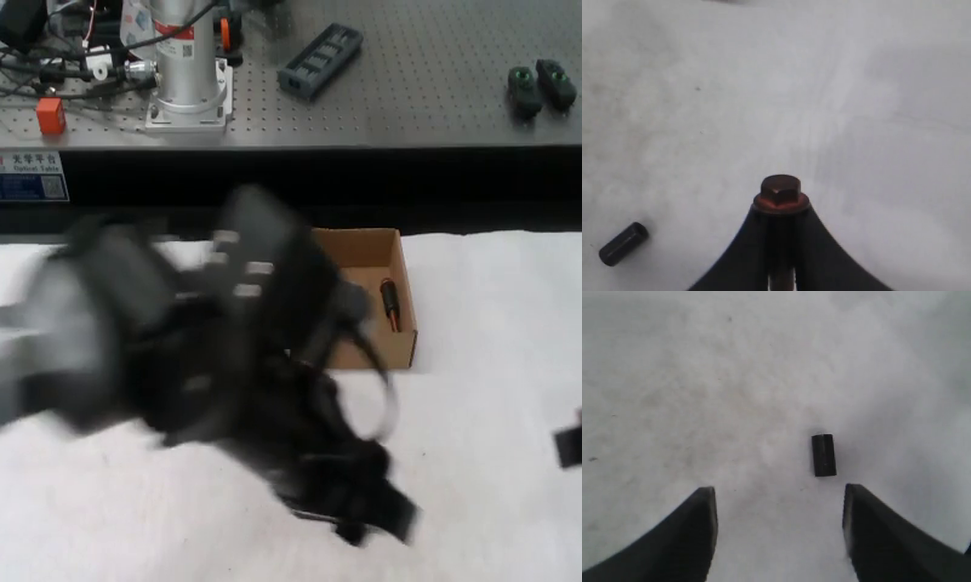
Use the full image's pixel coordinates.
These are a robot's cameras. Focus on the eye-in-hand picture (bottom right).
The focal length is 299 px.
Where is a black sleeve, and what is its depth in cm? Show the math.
Position in the image: (822, 455)
Opposite edges: (822, 433), (825, 475)
Apparent span = sqrt((825 - 822)^2 + (475 - 433)^2) = 42 px
Physical span ≈ 3.6 cm
Distance from the camera = focal length * physical span / apparent span = 299 * 3.6 / 42 = 25.6 cm
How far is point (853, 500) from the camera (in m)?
0.11
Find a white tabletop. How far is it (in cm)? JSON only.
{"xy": [703, 382], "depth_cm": 25.3}
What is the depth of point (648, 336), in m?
0.25
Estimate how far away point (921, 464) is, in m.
0.30
